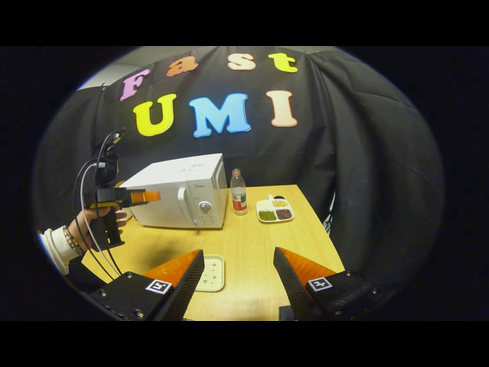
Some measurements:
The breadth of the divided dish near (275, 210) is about 6 inches.
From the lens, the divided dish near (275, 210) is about 23 inches away.
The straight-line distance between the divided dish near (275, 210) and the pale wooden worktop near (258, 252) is 9 inches.
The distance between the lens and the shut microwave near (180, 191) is 17 inches.
